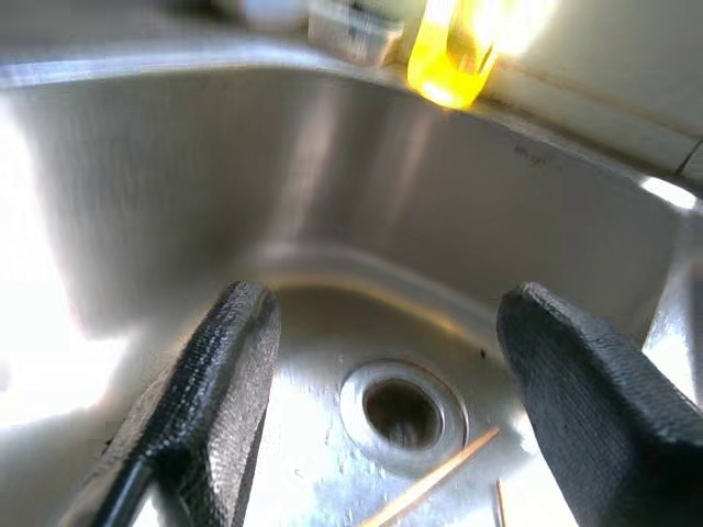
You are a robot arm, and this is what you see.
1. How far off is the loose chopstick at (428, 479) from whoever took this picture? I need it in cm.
Approx. 32.2 cm.
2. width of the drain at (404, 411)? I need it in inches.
Approx. 3.8 in.
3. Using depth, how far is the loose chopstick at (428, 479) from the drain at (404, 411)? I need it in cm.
Approx. 5.7 cm.
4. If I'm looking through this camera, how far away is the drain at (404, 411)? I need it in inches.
Approx. 14.4 in.
